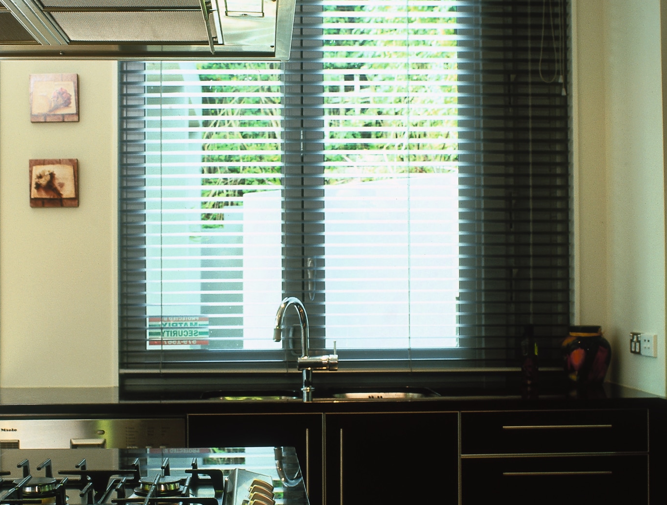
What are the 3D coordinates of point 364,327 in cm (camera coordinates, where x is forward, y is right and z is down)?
(358, 13, 31)

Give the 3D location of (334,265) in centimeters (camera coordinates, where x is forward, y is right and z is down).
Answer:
(359, 0, 6)

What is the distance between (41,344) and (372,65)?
1802mm

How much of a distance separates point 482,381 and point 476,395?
41cm

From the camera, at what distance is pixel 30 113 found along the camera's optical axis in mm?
3477

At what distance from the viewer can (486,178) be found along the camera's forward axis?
3.64m

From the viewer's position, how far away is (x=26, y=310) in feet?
11.4

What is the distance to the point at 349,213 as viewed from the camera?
3.60 meters

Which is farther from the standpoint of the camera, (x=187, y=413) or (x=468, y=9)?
(x=468, y=9)

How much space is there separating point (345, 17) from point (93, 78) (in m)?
1.08

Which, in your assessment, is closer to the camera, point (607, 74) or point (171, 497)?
point (171, 497)

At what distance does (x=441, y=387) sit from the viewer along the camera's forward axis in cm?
348

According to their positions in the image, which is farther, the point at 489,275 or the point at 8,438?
the point at 489,275

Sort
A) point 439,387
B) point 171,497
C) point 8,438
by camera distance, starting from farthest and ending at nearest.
1. point 439,387
2. point 8,438
3. point 171,497

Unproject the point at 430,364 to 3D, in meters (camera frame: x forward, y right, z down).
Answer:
(3.58, 0.40, 0.47)

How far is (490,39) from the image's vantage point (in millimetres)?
3670

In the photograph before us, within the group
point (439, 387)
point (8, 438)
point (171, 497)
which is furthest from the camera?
point (439, 387)

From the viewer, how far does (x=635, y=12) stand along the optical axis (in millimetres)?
3424

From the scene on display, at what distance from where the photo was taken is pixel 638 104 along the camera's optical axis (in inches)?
134

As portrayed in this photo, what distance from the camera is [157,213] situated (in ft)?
11.6

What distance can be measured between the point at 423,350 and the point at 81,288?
1446mm

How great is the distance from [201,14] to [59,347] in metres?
2.22

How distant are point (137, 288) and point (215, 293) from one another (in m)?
0.32
